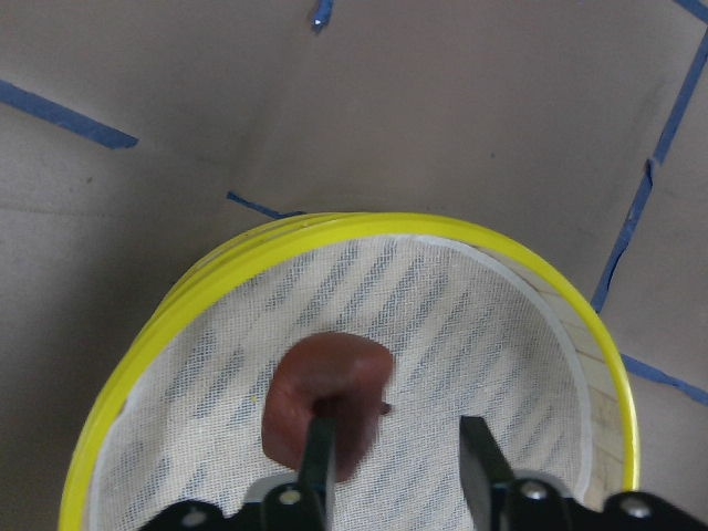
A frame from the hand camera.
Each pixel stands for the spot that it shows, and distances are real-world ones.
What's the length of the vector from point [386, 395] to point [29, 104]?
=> 8.8 inches
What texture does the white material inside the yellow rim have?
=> A woven, mesh-like texture
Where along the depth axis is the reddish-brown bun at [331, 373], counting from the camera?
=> 6.8 inches
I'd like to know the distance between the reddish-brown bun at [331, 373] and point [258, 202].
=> 5.5 inches
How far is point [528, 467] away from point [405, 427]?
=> 2.6 inches
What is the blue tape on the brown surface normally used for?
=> It is normally used to hold things in place or mark and mask off areas.
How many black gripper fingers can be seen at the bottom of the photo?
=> Two
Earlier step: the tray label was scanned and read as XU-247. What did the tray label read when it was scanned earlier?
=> XU-247
